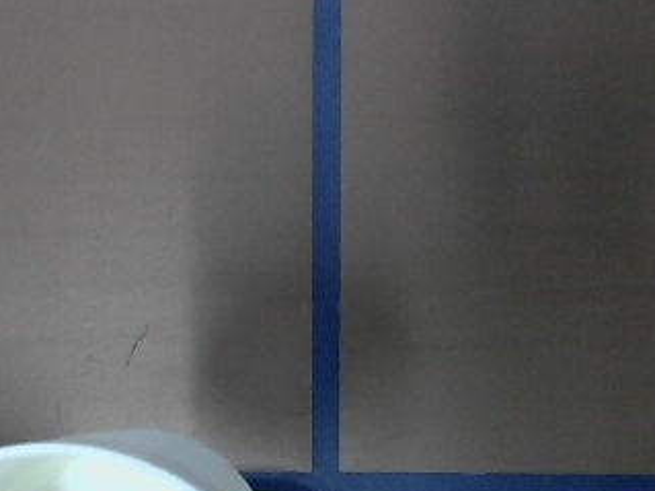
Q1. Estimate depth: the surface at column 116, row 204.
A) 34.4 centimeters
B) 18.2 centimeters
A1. A

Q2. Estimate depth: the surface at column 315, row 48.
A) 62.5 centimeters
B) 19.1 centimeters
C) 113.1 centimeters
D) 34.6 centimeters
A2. D

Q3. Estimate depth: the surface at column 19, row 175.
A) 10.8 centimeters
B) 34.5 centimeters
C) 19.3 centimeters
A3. B

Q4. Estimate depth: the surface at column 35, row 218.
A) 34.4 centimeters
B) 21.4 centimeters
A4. A

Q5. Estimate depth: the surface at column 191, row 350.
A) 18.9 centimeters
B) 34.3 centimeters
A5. B

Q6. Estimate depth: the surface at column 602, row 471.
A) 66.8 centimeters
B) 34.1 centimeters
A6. B

